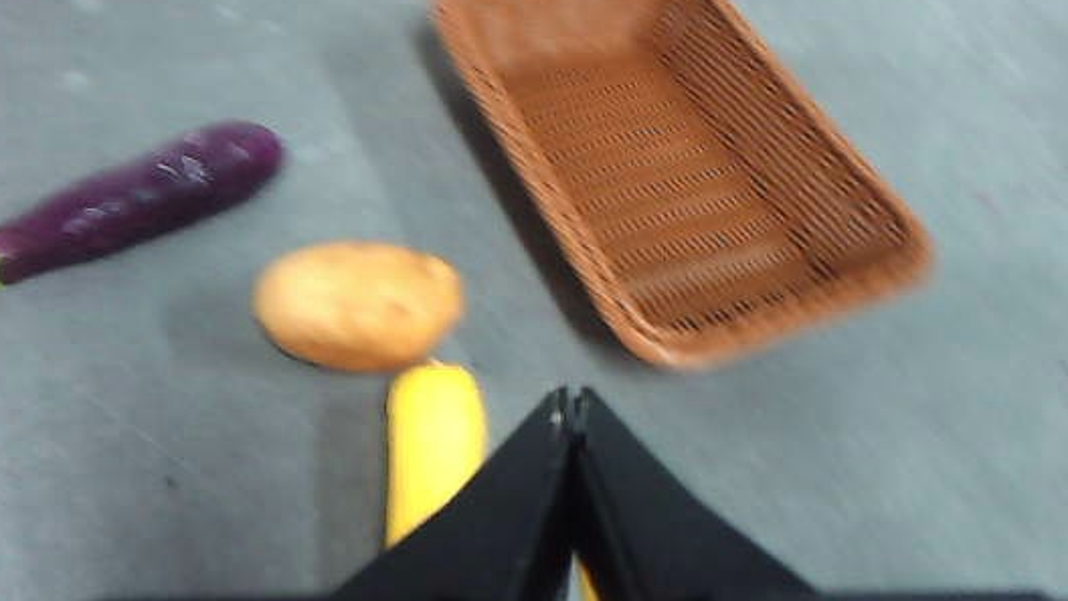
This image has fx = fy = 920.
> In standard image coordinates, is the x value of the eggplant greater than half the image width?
no
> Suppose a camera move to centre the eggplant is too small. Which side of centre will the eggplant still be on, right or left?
left
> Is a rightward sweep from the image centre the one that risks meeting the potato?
no
